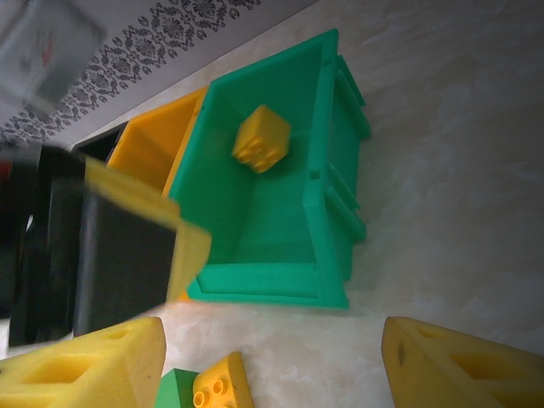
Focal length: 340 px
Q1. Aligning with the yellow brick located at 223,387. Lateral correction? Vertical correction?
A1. 3.1 cm to the left, 11.9 cm down

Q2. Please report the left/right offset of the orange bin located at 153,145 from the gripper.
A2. 12.9 cm to the left

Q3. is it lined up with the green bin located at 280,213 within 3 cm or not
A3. nope

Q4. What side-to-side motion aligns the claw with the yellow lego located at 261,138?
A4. 0.8 cm to the left

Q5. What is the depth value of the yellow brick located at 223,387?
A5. about 20.7 cm

